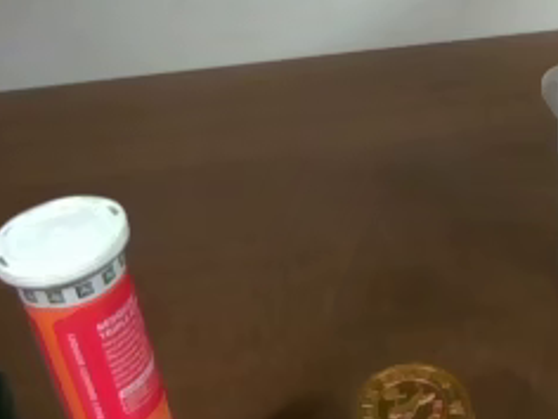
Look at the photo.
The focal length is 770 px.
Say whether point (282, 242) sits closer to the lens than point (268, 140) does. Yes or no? yes
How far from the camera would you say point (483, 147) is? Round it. 47cm
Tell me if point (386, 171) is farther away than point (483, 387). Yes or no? yes
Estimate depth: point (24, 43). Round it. 62cm
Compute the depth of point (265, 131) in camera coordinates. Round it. 53cm
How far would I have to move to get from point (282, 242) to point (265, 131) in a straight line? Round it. 13cm
